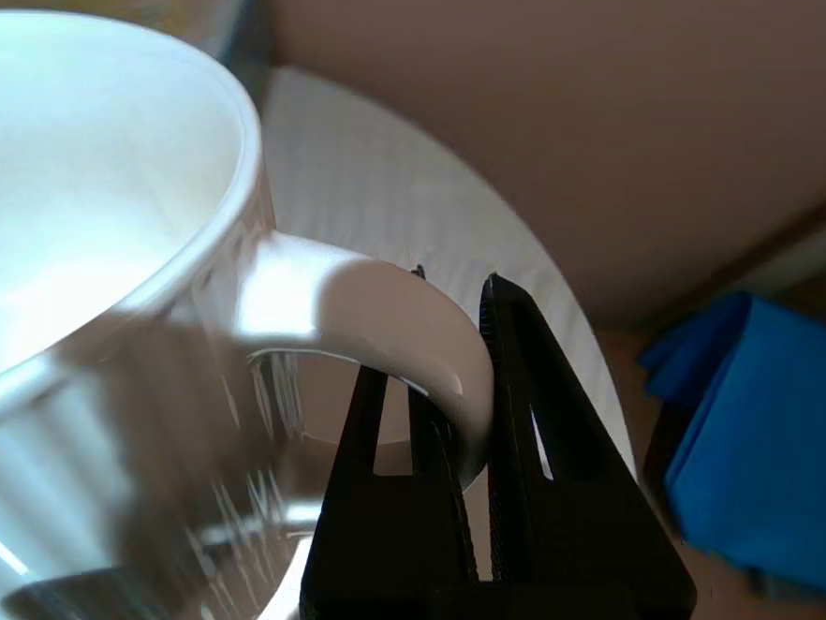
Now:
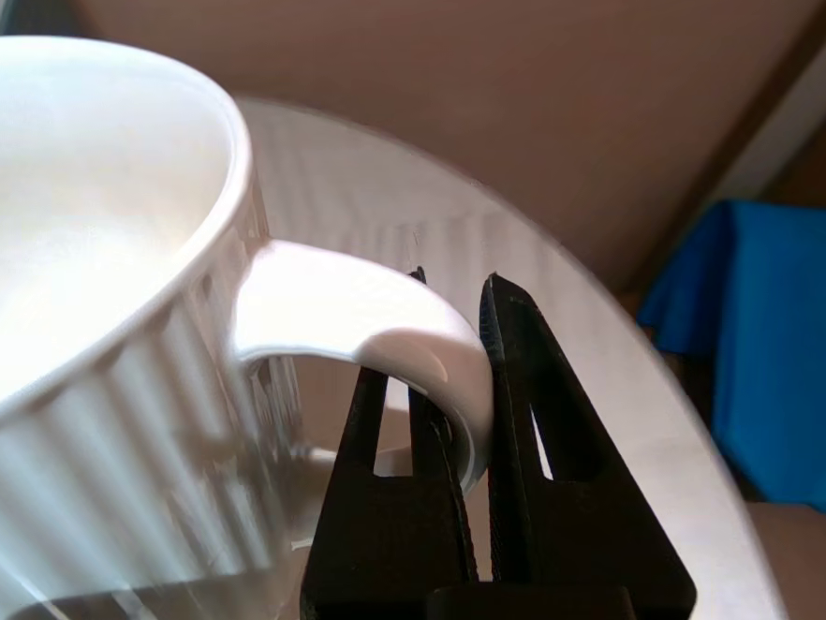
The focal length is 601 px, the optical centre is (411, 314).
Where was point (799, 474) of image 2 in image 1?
[722, 530]
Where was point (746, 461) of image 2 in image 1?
[683, 507]
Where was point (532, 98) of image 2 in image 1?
[613, 159]
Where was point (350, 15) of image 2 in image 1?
[484, 59]
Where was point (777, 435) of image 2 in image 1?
[716, 495]
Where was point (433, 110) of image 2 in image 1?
[526, 144]
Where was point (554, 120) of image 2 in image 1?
[626, 180]
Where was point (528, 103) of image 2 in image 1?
[609, 161]
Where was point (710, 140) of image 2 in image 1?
[756, 233]
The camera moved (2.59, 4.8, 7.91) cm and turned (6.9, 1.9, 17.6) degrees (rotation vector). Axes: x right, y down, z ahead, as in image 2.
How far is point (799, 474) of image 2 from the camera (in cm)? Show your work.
In image 1: (722, 530)
Lens distortion: small
With the camera's turn undone = (722, 530) rotated by (-6.9, -1.9, -17.6) degrees = (772, 503)
Parallax in y = 503 − 474 = 29 px
Pixels from centre = 503 − 314 = 189 px
Depth = (focal length × move down − pixels from centre × move ahead) ÷ parallax = (601 × 4.8 − 189 × 7.91) ÷ 29 = (2884.8 − 1494.99) ÷ 29 = 1389.81 ÷ 29 = 47.9 cm
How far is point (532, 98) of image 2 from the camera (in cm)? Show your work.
In image 1: (613, 159)
Lens distortion: small
With the camera's turn undone = (613, 159) rotated by (-6.9, -1.9, -17.6) degrees = (543, 186)
Parallax in y = 186 − 98 = 88 px
Pixels from centre = 186 − 314 = -128 px
Depth = (focal length × move down − pixels from centre × move ahead) ÷ parallax = (601 × 4.8 − (-128) × 7.91) ÷ 88 = (2884.8 − (-1012.48)) ÷ 88 = 3897.28 ÷ 88 = 44.3 cm
